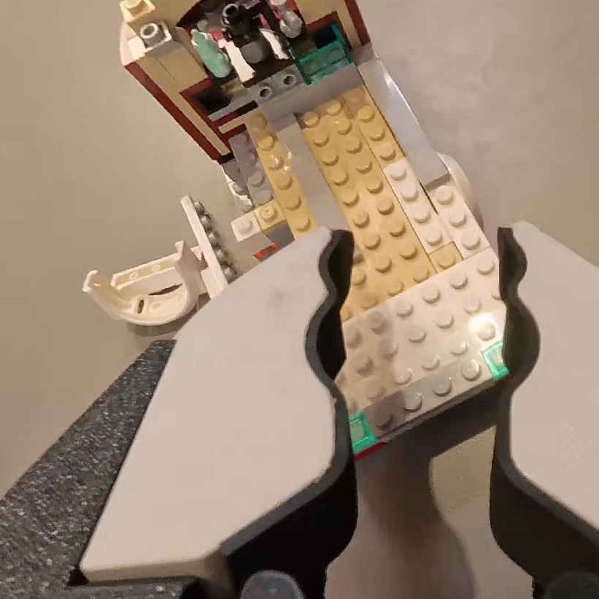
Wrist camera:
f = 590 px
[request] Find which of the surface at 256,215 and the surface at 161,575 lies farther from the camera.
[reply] the surface at 256,215
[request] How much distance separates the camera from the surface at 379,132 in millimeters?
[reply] roughly 173 mm
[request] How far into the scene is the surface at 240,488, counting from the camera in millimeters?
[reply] roughly 74 mm
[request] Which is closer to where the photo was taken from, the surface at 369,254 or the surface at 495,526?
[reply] the surface at 495,526
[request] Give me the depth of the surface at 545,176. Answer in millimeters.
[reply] roughly 173 mm
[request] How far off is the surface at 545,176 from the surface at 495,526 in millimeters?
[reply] roughly 131 mm
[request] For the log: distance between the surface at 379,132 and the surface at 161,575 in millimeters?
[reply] roughly 137 mm
